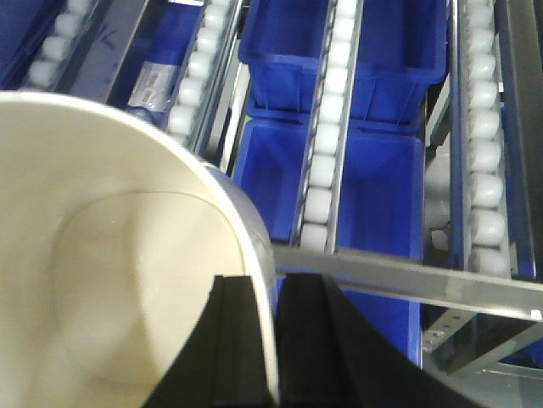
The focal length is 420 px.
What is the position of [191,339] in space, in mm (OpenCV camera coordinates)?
(-16, 31, 86)

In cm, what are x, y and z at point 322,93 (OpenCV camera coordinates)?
(5.3, -10.1, 43.9)

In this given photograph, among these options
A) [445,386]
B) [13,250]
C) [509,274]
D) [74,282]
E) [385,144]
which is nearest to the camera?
[445,386]

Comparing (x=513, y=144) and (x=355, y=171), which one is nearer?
(x=513, y=144)

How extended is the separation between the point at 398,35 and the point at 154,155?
883 mm

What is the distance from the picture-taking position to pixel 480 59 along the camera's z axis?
450 mm

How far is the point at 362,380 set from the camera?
0.231 ft

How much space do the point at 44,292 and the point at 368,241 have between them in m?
0.736

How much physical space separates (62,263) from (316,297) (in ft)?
0.420

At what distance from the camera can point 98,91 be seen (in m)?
0.410

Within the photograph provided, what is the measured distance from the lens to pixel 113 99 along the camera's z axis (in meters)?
0.410

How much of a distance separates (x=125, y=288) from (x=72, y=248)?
2.8 cm

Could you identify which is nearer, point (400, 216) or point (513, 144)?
point (513, 144)

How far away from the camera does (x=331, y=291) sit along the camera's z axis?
0.102 meters

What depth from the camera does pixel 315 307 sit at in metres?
0.097

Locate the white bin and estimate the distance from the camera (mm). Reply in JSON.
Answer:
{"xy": [110, 254], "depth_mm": 187}

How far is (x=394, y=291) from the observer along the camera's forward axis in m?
0.380

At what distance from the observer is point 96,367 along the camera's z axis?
176 millimetres
